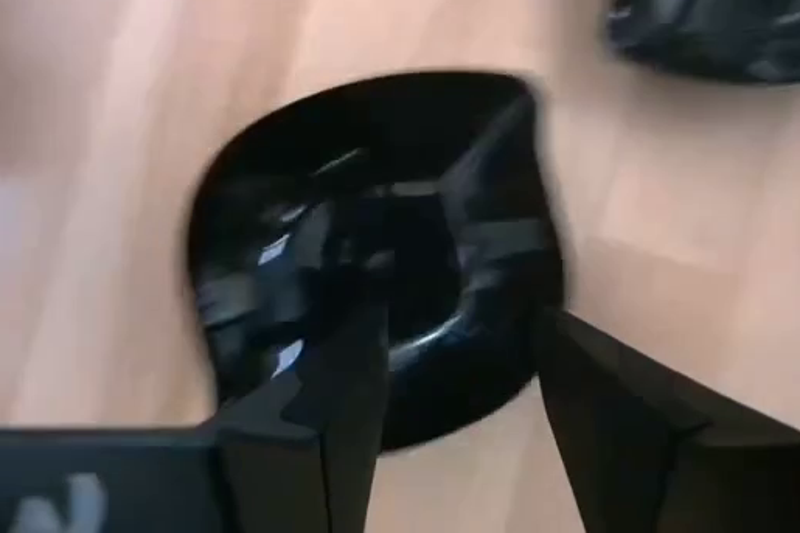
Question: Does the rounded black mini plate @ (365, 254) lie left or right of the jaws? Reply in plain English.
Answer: Relative to the end effector, the rounded black mini plate @ (365, 254) falls on the left.

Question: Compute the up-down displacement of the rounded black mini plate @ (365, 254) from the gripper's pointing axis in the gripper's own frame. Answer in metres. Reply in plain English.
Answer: In the gripper frame, the vertical correction needed to align with the rounded black mini plate @ (365, 254) is 0.009 meters up.

